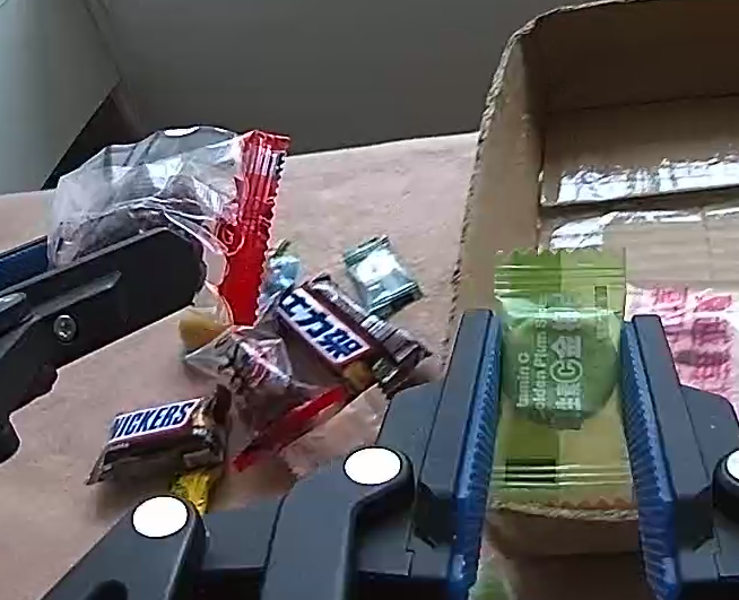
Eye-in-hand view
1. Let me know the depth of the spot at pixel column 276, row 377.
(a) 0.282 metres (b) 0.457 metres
(a) 0.282 metres
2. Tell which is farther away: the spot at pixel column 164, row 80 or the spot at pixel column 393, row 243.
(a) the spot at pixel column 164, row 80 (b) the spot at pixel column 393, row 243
(a) the spot at pixel column 164, row 80
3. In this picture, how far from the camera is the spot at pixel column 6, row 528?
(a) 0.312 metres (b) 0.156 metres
(a) 0.312 metres
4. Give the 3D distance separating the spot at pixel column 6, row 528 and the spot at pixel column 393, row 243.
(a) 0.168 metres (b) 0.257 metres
(b) 0.257 metres
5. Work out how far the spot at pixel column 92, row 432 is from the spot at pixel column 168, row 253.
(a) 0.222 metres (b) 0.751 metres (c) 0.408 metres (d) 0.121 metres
(a) 0.222 metres
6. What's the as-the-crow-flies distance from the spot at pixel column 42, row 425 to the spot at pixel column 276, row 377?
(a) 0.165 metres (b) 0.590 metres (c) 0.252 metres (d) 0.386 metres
(a) 0.165 metres
